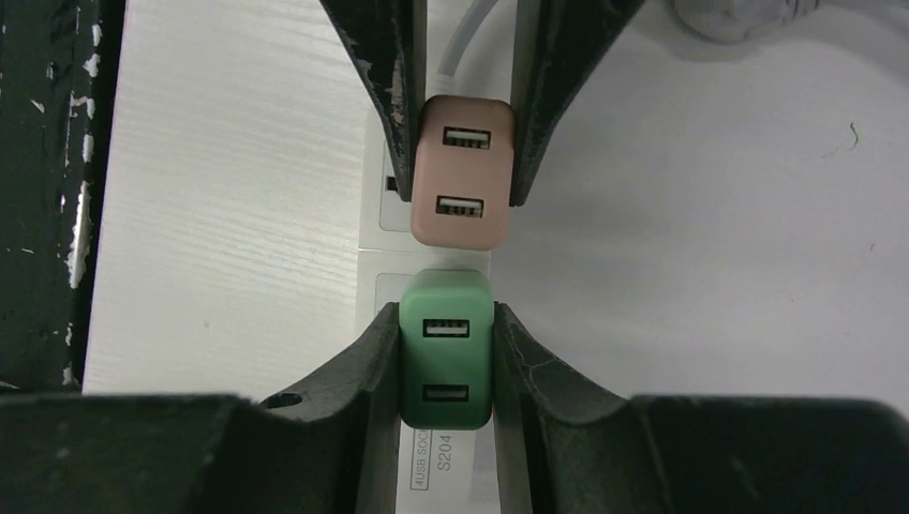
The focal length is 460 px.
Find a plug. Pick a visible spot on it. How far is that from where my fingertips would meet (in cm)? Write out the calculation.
Where the fingertips would meet: pixel (447, 311), depth ≈ 15.0 cm
Plug: pixel (465, 147), depth ≈ 11.8 cm
Forward = object depth - fingertip depth = 11.8 - 15.0 = -3.2 cm
Right of the fingertips ≈ 0.5 cm
Down from the fingertips ≈ -4.5 cm
Total distance = √(forward² + right² + down²) = √((-3.2)² + 0.5² + (-4.5)²) = 5.5 cm
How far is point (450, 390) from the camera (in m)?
0.123
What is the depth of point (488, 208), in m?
0.120
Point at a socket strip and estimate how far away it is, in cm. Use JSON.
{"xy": [392, 256], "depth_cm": 16.8}
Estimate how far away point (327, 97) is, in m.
0.191
